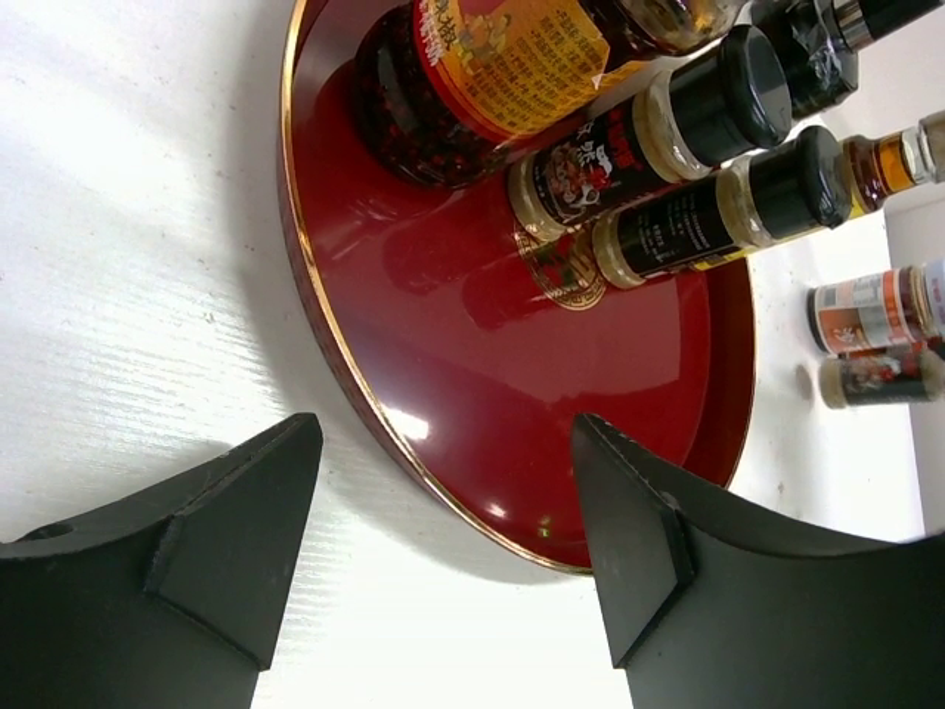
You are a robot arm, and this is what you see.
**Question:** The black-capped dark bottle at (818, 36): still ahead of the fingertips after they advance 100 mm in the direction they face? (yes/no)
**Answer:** Yes

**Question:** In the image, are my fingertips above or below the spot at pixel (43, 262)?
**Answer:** In the image, the fingertips are below the spot at pixel (43, 262).

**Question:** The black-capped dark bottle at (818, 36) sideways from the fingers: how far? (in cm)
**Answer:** With respect to the gripper tips, the lateral displacement of the black-capped dark bottle at (818, 36) is 14.8 cm right.

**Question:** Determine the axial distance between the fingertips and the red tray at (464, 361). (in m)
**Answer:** For the fingertips to be even with the red tray at (464, 361), the arm must advance 0.060 m.

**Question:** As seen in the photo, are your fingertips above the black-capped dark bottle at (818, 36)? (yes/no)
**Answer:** No.

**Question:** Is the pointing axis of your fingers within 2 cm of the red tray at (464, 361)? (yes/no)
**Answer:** No

